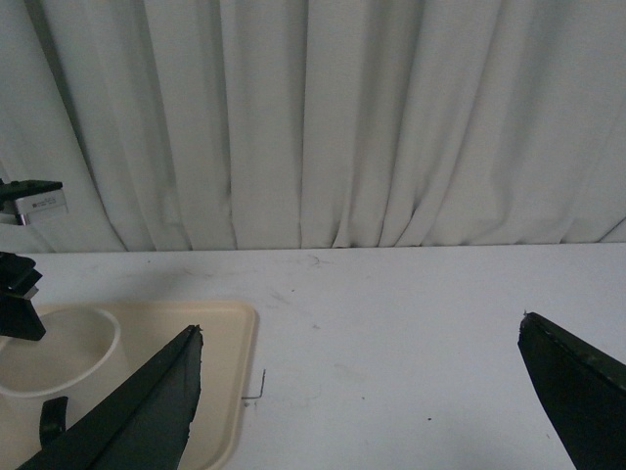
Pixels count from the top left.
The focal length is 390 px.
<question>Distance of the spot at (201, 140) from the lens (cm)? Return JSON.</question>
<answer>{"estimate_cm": 49.4}</answer>
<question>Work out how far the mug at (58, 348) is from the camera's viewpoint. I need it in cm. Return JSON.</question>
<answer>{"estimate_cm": 36.2}</answer>
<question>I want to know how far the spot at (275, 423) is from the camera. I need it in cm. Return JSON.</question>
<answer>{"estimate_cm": 36.3}</answer>
